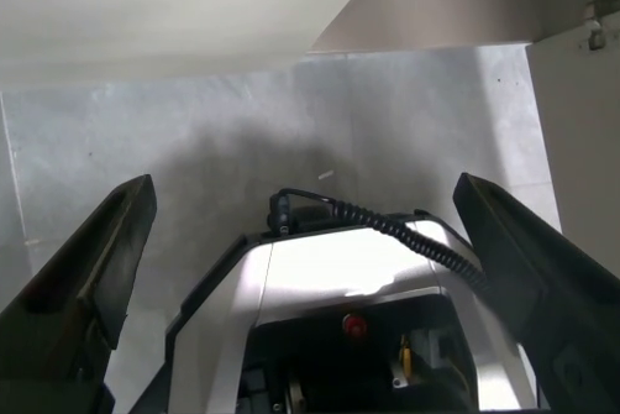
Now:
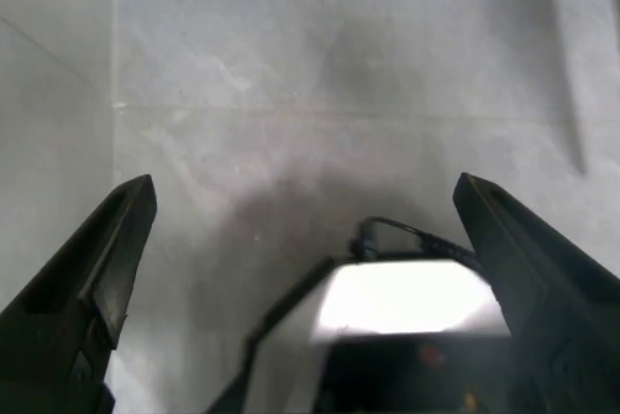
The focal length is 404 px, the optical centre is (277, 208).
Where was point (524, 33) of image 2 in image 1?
[451, 114]
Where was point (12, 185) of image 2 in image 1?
out of view
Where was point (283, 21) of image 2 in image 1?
[191, 136]
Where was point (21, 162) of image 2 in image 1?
out of view
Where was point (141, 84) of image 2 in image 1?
[40, 223]
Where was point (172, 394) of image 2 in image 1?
out of view
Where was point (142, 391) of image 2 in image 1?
out of view
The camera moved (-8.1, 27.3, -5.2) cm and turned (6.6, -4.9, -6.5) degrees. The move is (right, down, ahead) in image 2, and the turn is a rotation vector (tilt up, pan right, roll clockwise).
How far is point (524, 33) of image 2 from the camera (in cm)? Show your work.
In image 1: (451, 114)
Lens distortion: small
Without the rotation = (451, 114) rotated by (-6.6, 4.9, 6.5) degrees = (497, 182)
Parallax in y = 182 - 33 = 149 px
Pixels from centre = 182 - 208 = -26 px
Depth = (focal length × move down - pixels from centre × move ahead) / parallax = (404 × 27.3 - (-26) × (-5.2)) / 149 = (11029.2 - 135.2) / 149 = 10894 / 149 = 73.1 cm
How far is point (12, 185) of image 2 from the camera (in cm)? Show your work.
In image 1: out of view, so can't triangulate
Depth by eye ≈ 41.3 cm
